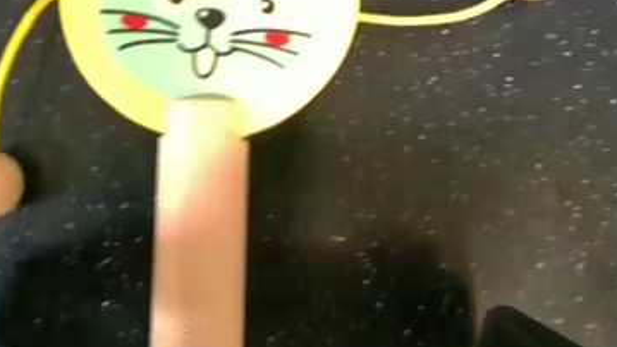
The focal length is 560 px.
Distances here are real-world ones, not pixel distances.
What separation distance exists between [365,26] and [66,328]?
0.257 ft

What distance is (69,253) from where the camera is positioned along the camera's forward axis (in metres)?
0.099

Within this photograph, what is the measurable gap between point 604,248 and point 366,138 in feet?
0.158

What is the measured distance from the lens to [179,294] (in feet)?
0.288

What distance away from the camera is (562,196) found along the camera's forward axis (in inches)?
4.39

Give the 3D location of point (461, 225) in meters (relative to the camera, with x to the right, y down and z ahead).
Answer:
(0.027, 0.009, 0.109)

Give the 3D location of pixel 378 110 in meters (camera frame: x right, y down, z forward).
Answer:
(0.012, -0.012, 0.106)

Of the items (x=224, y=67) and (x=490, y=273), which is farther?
(x=490, y=273)

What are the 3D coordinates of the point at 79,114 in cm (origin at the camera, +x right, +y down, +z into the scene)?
(-4.2, -1.1, 9.8)

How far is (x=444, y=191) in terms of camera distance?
10.8 centimetres

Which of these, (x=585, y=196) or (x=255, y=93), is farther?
(x=585, y=196)

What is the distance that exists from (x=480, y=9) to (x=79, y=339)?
93 millimetres

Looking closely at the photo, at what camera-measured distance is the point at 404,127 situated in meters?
0.107

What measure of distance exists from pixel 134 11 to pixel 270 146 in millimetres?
34

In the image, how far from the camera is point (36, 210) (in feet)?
0.321

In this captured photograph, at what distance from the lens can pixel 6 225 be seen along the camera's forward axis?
97 mm

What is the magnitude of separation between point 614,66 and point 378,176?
1.89 inches

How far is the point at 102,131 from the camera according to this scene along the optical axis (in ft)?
0.324

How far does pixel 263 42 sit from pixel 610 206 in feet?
0.234

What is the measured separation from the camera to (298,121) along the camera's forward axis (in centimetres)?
10.4
